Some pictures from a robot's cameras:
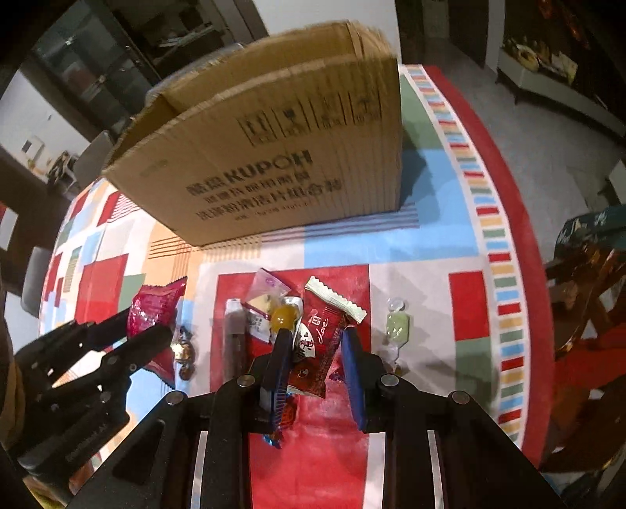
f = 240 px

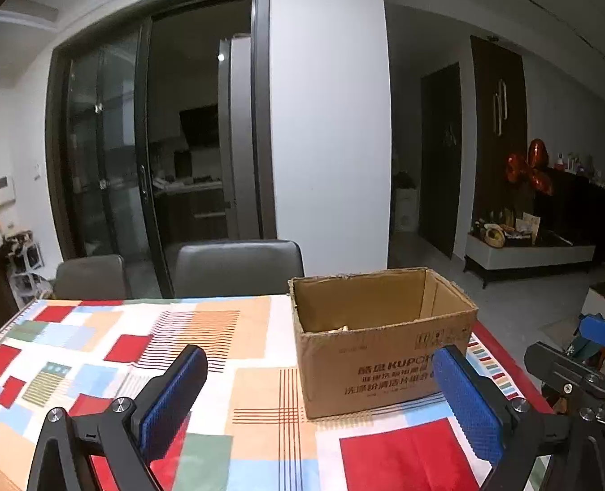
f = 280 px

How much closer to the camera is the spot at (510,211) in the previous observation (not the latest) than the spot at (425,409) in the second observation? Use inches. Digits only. 5.2
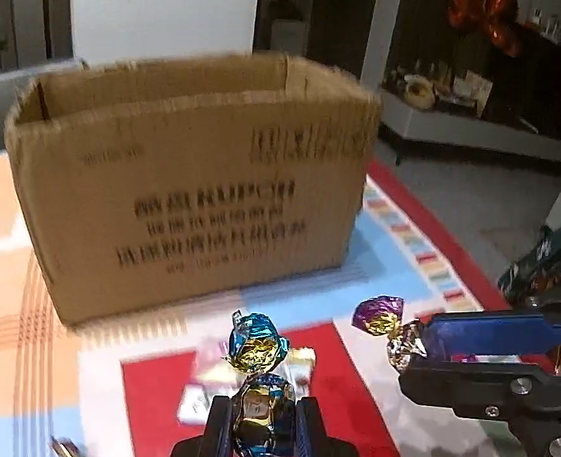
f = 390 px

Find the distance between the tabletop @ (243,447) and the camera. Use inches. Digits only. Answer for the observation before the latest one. 11.2
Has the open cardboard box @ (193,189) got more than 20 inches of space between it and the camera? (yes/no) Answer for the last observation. No.
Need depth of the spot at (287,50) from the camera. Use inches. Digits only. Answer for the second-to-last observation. 44.1
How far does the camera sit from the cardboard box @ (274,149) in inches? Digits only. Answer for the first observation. 5.5
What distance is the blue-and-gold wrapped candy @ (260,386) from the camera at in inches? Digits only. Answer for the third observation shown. 4.2
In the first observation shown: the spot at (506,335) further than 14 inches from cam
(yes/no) No.
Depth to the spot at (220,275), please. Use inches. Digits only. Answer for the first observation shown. 9.8
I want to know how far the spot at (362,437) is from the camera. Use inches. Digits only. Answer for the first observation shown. 6.4
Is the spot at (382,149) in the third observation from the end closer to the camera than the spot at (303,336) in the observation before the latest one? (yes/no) Yes.
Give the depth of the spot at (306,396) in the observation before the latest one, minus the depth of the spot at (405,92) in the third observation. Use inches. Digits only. -70.9
